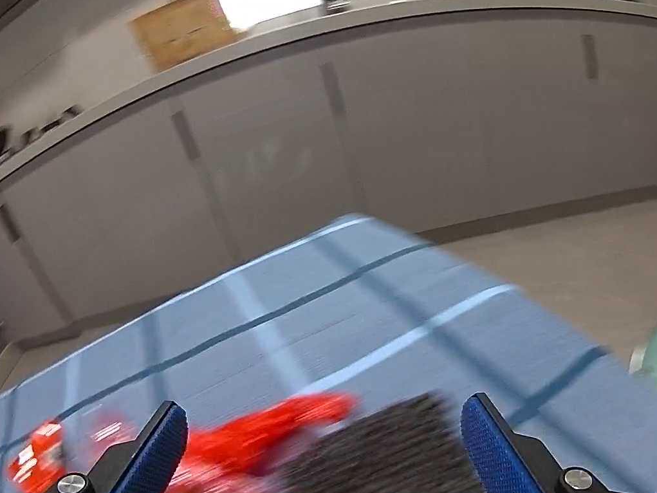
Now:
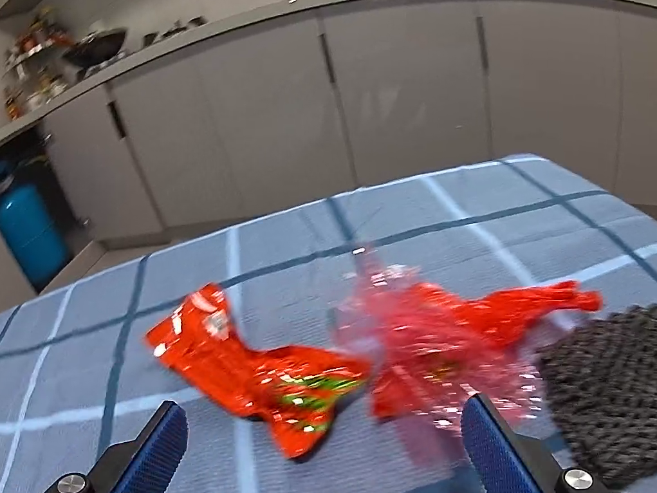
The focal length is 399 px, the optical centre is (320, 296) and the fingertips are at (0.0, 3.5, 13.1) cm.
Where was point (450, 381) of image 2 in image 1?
out of view
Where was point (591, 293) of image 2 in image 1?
[339, 400]
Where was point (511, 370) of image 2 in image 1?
out of view
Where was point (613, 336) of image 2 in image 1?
[366, 441]
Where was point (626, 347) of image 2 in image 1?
[380, 451]
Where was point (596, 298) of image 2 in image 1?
[346, 404]
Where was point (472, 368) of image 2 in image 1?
out of view
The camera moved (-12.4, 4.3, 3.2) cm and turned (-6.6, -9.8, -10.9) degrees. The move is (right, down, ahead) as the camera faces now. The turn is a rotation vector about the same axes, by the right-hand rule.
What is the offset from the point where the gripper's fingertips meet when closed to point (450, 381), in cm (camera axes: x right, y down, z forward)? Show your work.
Same point in image 1: out of view, so can't triangulate
Depth ≈ 18.3 cm
Right of the camera ≈ 6.3 cm
Down from the camera ≈ 4.1 cm
From the fingertips = (right, down, depth) − fingertips = (6.3, 4.1, 18.3) − (0.0, 3.5, 13.1) = (6.3, 0.6, 5.2) cm
Between the fingers? no
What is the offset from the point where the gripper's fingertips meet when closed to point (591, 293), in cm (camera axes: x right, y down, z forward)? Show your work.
Same point in image 1: (339, 400)
Lens distortion: too large to triangulate
Depth ≈ 19.2 cm
Right of the camera ≈ 15.7 cm
Down from the camera ≈ -0.2 cm
From the fingertips = (right, down, depth) − fingertips = (15.7, -0.2, 19.2) − (0.0, 3.5, 13.1) = (15.7, -3.7, 6.1) cm
Between the fingers? no
